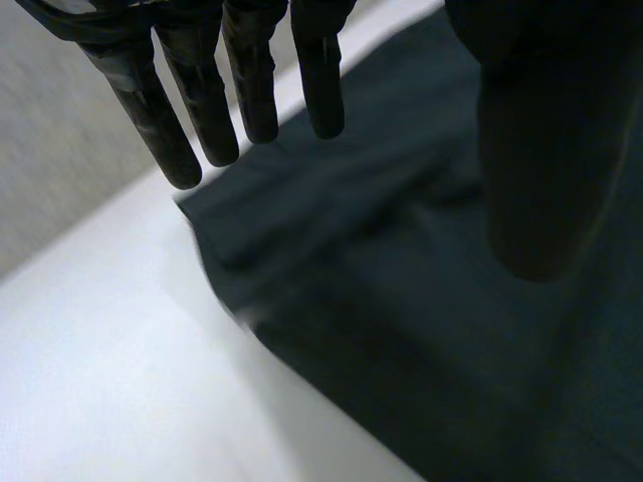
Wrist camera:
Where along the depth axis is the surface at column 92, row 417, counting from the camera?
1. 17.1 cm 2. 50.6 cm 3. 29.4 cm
3.
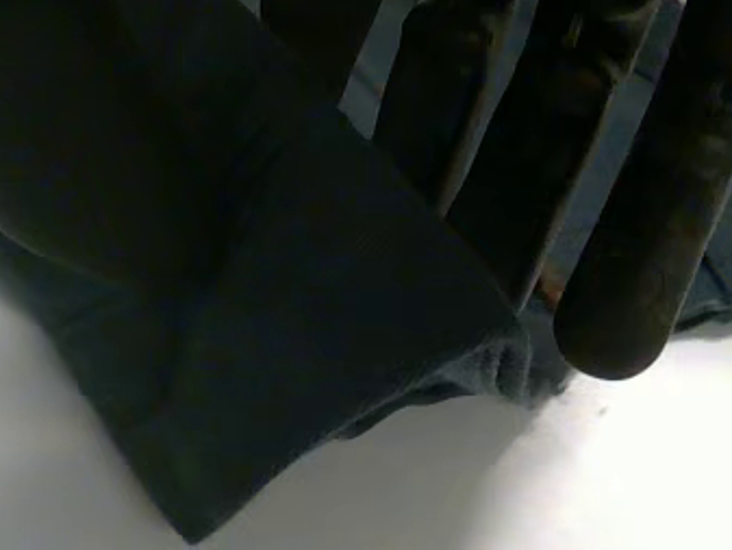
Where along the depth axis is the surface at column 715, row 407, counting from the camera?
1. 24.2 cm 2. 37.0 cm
1.
